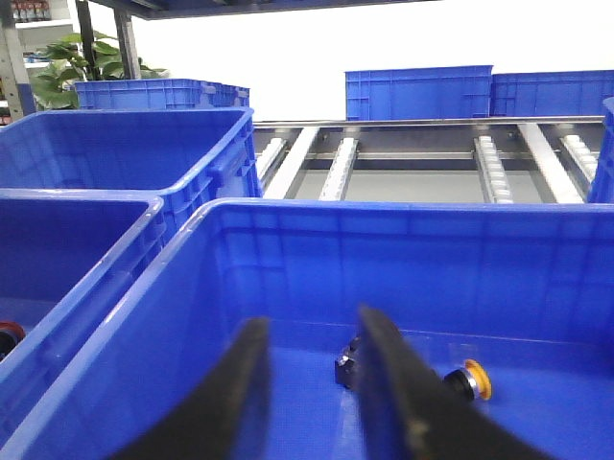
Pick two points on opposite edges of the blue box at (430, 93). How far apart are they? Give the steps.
Actual size ≈ 41.6 cm
Opposite edges: (347, 96), (489, 91)
Size in the image = sqrt((489 - 347)^2 + (96 - 91)^2) = 142 px
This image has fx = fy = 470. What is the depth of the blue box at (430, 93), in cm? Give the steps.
Distance from the camera = focal length * actual size / size in the image = 470 * 41.6 / 142 = 137.7 cm
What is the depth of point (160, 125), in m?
0.832
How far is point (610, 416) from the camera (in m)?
0.421
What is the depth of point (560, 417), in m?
0.426
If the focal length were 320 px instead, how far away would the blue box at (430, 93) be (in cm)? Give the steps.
Distance from the camera = focal length * actual size / size in the image = 320 * 41.6 / 142 = 93.7 cm
